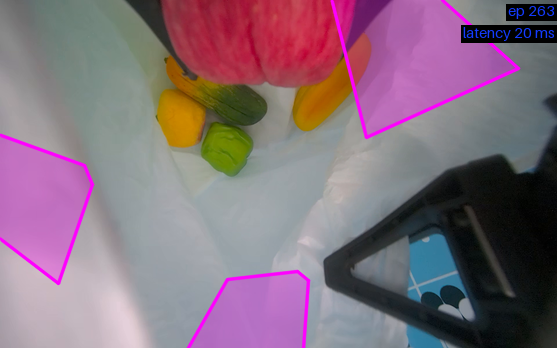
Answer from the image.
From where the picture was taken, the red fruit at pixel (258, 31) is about two inches away.
